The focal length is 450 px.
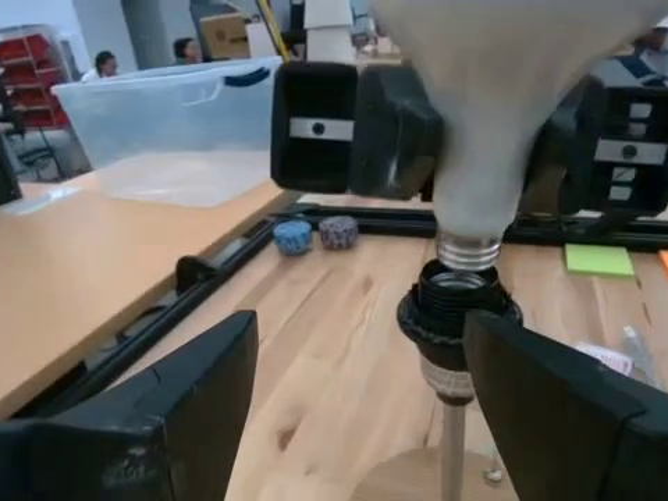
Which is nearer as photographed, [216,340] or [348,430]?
[216,340]

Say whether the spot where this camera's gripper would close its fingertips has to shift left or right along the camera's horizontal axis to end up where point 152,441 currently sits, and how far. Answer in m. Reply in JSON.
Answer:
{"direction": "left", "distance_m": 0.030}

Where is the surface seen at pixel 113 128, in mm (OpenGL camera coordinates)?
(-439, 242, -888)

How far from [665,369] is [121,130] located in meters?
0.928

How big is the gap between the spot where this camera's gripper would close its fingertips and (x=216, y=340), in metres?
0.040

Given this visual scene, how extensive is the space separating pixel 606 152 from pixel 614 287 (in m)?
0.361

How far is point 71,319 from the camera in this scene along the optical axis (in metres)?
0.561

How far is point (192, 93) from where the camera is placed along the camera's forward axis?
0.793 m

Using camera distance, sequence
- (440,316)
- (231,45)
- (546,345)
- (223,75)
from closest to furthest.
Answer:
(546,345)
(440,316)
(223,75)
(231,45)

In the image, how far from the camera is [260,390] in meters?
0.438

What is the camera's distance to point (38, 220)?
929 millimetres

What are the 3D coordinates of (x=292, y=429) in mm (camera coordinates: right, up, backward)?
(-36, -157, -392)

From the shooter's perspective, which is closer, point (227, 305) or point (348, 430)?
point (348, 430)

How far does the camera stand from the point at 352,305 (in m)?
0.551

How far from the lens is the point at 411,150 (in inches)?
6.09

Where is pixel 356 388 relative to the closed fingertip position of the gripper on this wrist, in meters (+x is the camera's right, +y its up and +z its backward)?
(0.013, -0.111, -0.315)

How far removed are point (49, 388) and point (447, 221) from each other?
49.2 cm

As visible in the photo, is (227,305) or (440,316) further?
(227,305)

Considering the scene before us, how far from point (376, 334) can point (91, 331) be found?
33.9 centimetres

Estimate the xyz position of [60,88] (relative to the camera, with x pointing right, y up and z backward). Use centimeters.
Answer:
(-54.5, 32.3, -88.4)

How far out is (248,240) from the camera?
764mm

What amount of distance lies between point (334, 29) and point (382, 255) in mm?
1758

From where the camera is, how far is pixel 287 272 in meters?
0.646

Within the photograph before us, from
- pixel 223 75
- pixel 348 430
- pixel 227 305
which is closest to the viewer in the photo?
pixel 348 430

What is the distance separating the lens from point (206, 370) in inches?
2.80

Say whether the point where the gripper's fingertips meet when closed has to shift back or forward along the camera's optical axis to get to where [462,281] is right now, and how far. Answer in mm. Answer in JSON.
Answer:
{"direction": "forward", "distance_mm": 70}

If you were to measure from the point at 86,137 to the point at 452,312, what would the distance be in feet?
3.174
